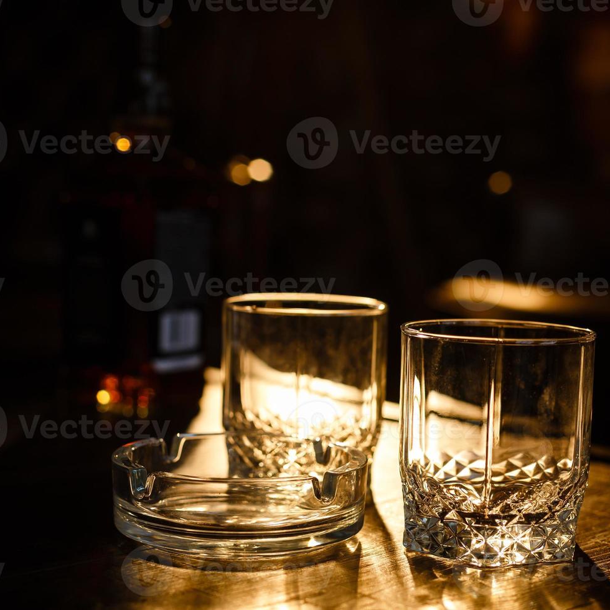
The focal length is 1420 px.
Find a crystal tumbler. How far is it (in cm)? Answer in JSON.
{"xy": [495, 439], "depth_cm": 56.6}
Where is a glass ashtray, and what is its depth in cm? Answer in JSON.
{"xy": [238, 494], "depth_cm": 62.2}
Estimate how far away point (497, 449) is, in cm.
56.7
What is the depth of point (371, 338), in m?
0.677
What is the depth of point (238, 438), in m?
0.668
